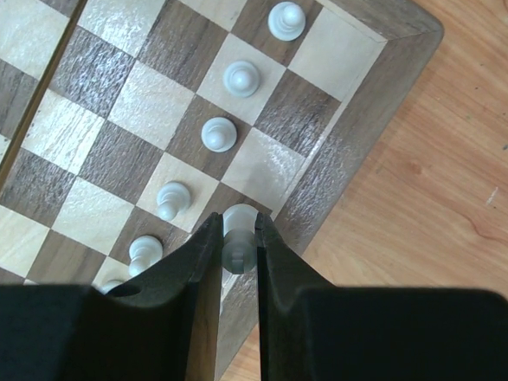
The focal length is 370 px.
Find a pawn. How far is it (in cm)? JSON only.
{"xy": [173, 196], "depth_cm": 17.2}
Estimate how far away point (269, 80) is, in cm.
16.7
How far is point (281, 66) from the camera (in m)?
0.166
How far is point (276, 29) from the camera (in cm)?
15.9
